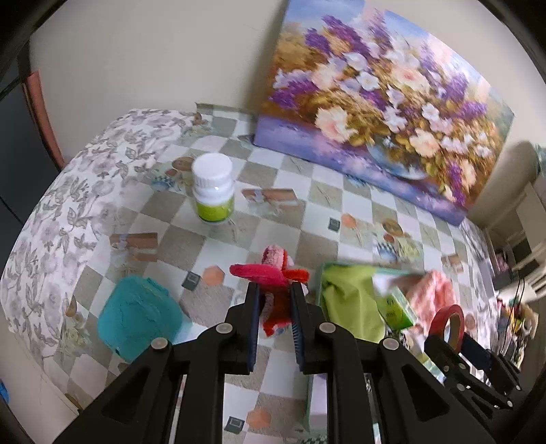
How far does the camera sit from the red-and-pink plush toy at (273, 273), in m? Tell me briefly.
The distance from the camera to the red-and-pink plush toy at (273, 273) is 0.116m.

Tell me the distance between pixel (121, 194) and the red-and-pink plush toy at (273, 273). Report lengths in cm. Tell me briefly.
Measured point to point, pixel (121, 194) and the red-and-pink plush toy at (273, 273) are 35.9cm apart.

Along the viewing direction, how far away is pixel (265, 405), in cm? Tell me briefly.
The z-distance from the camera to pixel (265, 405) is 19.3cm.

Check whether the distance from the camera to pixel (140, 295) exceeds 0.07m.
Yes.

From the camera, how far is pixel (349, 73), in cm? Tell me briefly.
From the lens, pixel (349, 73) is about 28.4cm away.

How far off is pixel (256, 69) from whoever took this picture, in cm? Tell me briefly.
Pixel (256, 69) appears at a camera distance of 37.4cm.

